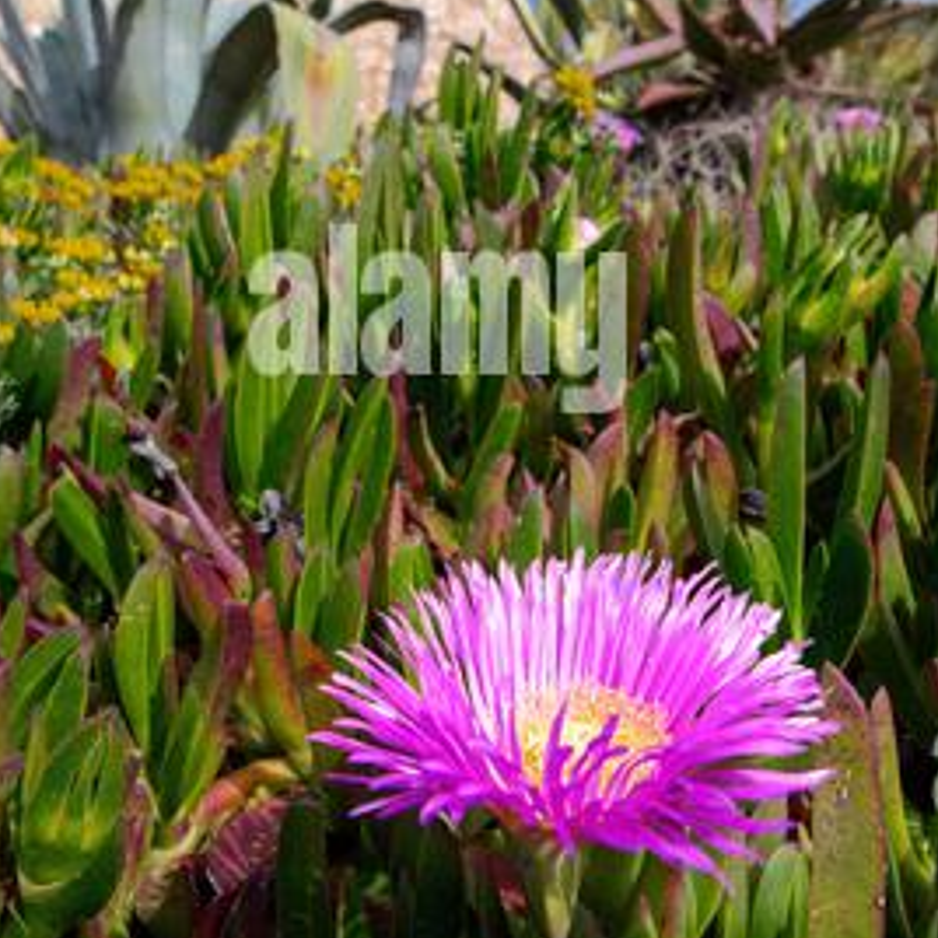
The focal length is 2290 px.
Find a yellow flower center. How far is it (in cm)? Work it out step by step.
Position in the image: (589, 729)
Opposite edges: (519, 722), (670, 740)
Apparent size = sqrt((670 - 519)^2 + (740 - 722)^2) = 152 px
True size: about 2.7 cm
Depth = focal length * true size / apparent size = 2290 * 2.7 / 152 = 40.7 cm
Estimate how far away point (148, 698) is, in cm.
47.7
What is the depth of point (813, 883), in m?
0.393
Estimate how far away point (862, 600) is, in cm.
48.3
